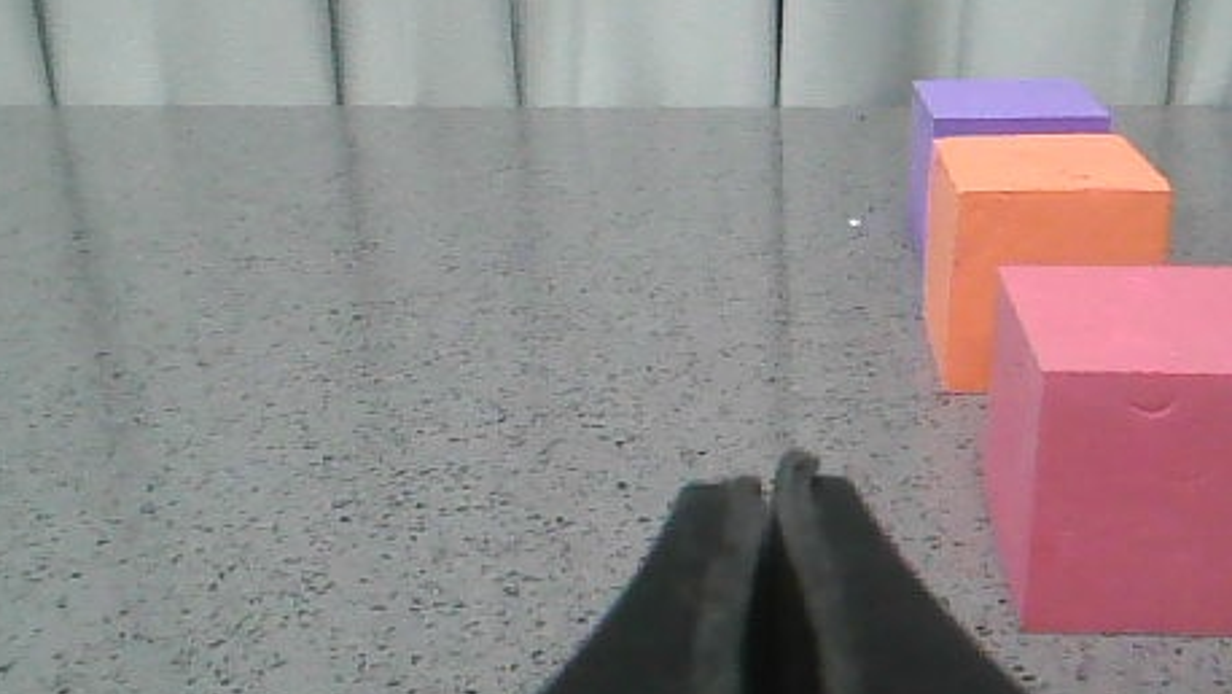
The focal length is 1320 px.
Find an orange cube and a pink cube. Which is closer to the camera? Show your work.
Orange cube: at (1015, 200), depth ≈ 36.3 cm
Pink cube: at (1166, 399), depth ≈ 25.5 cm
Comparison: 25.5 < 36.3
Answer: pink cube
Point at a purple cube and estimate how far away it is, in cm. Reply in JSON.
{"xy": [956, 106], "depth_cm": 46.6}
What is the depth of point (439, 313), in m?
0.44
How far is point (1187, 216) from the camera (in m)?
0.54
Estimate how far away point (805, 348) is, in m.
0.41
